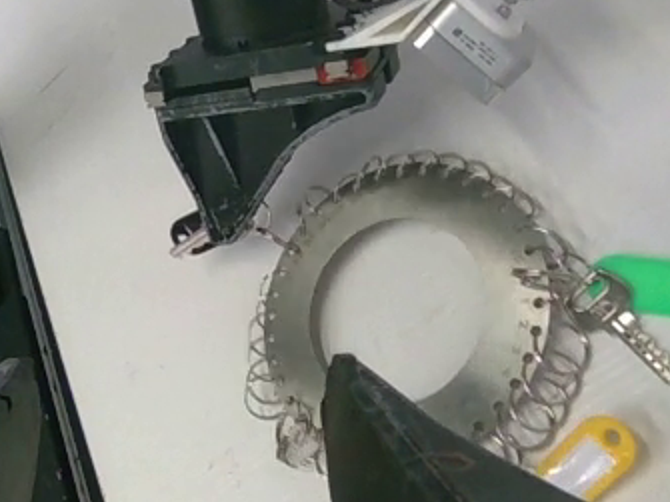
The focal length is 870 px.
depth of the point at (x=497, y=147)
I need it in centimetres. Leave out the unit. 41.6
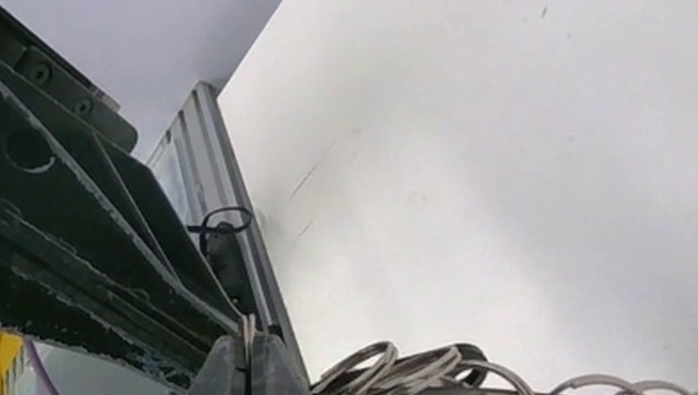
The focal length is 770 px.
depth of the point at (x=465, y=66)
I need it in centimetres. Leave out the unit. 51.7
